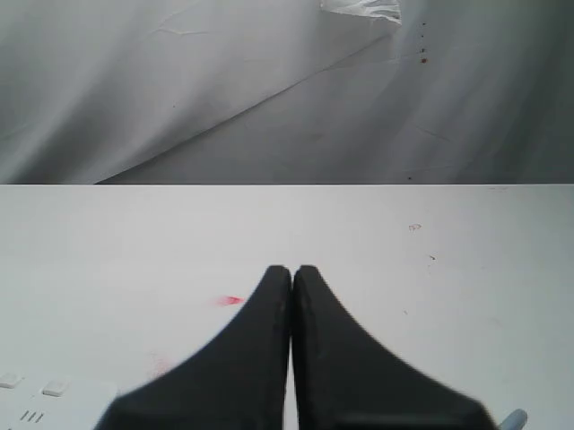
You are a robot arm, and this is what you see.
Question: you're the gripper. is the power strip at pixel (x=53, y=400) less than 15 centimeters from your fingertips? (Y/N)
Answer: N

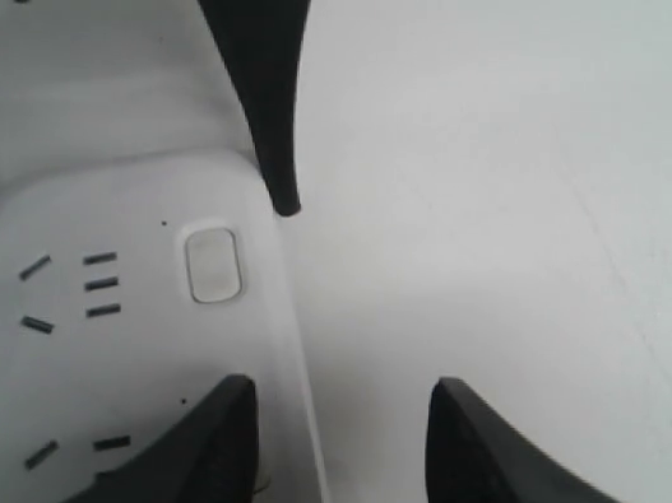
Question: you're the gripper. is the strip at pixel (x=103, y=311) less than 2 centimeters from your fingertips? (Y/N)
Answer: N

